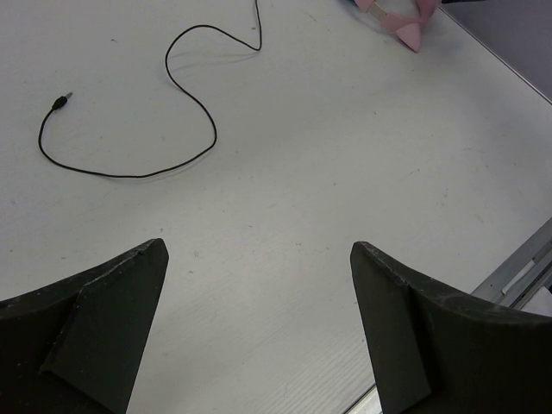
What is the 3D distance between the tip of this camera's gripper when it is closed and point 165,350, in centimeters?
20.9

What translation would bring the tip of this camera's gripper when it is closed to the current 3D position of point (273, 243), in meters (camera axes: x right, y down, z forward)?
(0.010, 0.020, 0.220)

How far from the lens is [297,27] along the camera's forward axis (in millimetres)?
540

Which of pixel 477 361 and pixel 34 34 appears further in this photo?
pixel 34 34

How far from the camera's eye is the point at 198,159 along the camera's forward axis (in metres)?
0.398

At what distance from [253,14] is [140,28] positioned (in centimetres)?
17.7

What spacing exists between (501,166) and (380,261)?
19.08 inches

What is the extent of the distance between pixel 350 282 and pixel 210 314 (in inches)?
5.98

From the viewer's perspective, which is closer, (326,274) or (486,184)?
(326,274)

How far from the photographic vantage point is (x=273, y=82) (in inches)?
18.73

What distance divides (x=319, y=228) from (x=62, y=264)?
0.265 meters

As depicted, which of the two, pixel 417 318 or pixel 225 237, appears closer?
pixel 417 318

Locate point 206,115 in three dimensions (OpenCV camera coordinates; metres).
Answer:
(-0.080, -0.121, 0.429)

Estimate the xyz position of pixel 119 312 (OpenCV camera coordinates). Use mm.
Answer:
(-48, 32, 107)

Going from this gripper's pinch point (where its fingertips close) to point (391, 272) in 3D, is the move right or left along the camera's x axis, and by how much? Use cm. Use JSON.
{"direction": "right", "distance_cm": 4.3}

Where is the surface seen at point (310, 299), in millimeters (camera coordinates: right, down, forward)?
(43, 92, 349)

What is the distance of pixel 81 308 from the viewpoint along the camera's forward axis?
0.086 meters

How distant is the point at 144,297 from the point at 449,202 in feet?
1.389

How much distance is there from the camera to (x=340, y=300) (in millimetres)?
354

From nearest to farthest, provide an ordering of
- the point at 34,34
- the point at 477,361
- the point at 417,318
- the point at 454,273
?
the point at 477,361, the point at 417,318, the point at 454,273, the point at 34,34

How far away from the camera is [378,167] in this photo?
0.443 metres

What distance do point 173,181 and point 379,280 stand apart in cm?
31.0

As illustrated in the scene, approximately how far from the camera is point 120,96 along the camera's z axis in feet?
1.369

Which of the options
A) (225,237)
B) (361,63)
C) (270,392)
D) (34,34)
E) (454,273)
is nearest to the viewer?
(270,392)

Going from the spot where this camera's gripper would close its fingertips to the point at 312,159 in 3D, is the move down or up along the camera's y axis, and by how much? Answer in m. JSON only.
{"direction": "up", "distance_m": 0.081}

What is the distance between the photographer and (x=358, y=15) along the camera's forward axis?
58.7cm

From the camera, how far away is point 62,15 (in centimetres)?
45.8
